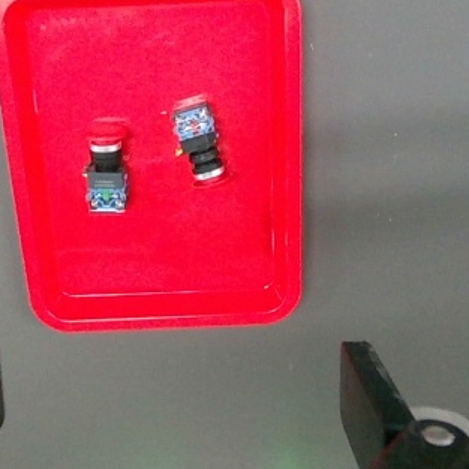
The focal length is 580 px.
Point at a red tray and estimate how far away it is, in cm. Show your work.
Position in the image: (90, 50)
Opposite edges: (8, 156), (300, 146)
Size in the image = √((300 − 8)² + (156 − 146)²) = 292 px
Physical size ≈ 26.6 cm
Depth = focal length × physical size / size in the image = 580 × 26.6 / 292 = 52.8 cm
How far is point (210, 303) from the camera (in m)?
0.581
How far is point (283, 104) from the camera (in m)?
0.519
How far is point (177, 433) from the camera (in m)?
0.642
